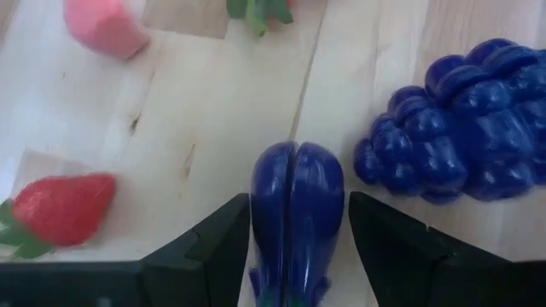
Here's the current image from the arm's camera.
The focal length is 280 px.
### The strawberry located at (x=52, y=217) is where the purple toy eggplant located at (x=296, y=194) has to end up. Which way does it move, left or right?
left

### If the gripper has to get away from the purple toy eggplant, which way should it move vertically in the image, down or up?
down

